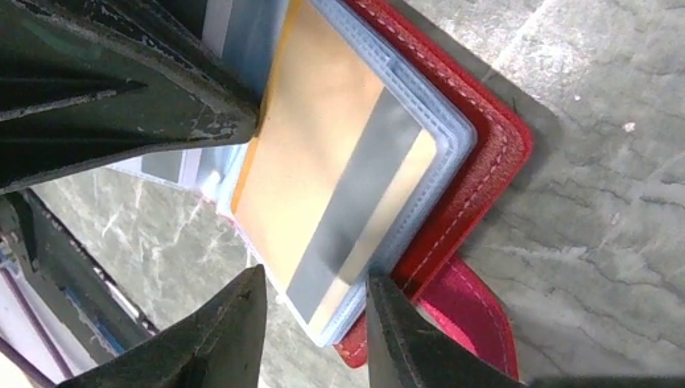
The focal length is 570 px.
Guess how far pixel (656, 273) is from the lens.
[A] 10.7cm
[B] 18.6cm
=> [A] 10.7cm
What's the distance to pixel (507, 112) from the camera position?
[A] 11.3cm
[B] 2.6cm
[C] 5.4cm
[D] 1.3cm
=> [A] 11.3cm
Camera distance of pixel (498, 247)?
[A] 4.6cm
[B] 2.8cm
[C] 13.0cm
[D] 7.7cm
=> [C] 13.0cm
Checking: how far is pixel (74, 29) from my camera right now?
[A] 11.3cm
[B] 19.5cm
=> [A] 11.3cm
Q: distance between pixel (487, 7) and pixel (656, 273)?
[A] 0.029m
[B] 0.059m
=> [B] 0.059m
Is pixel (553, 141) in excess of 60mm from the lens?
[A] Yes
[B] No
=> [A] Yes
